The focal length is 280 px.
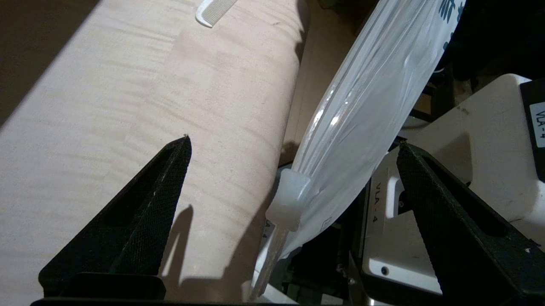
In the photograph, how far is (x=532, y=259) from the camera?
6.9cm

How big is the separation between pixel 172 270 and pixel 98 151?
0.357 feet

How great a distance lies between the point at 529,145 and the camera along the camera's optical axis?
0.681ft

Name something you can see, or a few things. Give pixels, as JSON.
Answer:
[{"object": "clear plastic slider", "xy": [289, 197]}, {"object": "bag", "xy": [366, 119]}]

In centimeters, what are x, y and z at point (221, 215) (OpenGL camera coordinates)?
(-4.3, -4.7, -21.9)

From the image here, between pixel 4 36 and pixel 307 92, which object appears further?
pixel 307 92

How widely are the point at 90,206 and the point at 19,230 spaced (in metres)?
0.043

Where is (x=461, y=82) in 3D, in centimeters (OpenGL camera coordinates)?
(94.0, 37.6, -139.3)

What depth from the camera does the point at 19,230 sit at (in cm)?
18.2

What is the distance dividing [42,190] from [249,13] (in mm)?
261

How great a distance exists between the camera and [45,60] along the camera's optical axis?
0.232m

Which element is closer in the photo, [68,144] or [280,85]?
[68,144]

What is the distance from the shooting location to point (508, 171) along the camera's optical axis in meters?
0.216

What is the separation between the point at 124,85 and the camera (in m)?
0.241

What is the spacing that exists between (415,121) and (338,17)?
128.0 centimetres

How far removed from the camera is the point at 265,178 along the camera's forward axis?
9.79 inches

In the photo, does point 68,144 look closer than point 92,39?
Yes

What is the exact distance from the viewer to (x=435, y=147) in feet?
1.040
